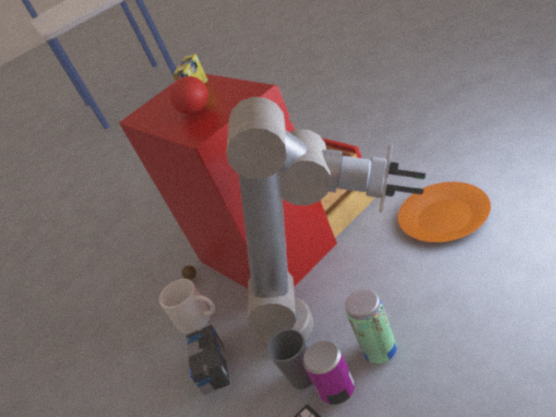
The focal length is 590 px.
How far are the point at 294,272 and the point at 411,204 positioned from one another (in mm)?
341

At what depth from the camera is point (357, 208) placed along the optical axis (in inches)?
60.19

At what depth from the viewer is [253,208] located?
1.081 m

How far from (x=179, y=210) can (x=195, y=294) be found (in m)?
0.211

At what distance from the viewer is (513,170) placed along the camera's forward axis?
4.860ft

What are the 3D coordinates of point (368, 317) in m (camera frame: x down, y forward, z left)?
(0.201, 1.100, -0.167)

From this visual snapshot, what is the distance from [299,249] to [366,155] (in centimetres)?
46.8

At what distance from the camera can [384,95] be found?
1.963 metres

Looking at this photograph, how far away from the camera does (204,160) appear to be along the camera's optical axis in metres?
1.154

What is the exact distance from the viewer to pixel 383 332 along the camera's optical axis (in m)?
1.133

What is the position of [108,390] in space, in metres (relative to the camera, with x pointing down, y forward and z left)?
(0.426, 1.375, 0.397)

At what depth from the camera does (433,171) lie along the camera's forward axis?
158.1 cm

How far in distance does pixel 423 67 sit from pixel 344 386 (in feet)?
4.133

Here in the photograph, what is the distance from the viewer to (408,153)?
1678mm

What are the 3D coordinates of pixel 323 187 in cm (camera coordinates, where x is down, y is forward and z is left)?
(-3.8, 108.3, -8.2)

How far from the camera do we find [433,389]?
3.624 feet

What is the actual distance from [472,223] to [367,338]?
424 mm

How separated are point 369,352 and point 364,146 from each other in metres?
0.774
